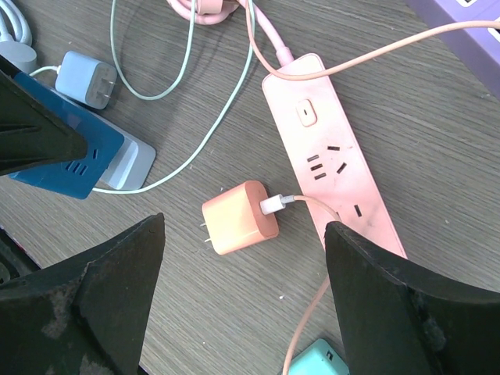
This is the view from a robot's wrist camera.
Prompt: Working up from the photo's lower edge, would the pink power strip located at [334, 177] be met sooner than the light blue power strip located at [318, 361]? Answer in JSON.
Response: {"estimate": "no"}

Prompt: Reading the image from left to right, which do you come to first, the orange plug adapter or the pink power strip located at [334, 177]? Answer in JSON.
Response: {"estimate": "the orange plug adapter"}

Prompt: Compared with panning left, does panning the camera right carry less or more chance of the pink power strip located at [334, 177] blocking the middle of the view? Answer in JSON.
Response: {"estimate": "more"}

Prompt: Counting the light blue power strip located at [318, 361] and the orange plug adapter, how many lie further left in the image than the orange plug adapter: none or one? Answer in JSON.
Response: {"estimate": "none"}

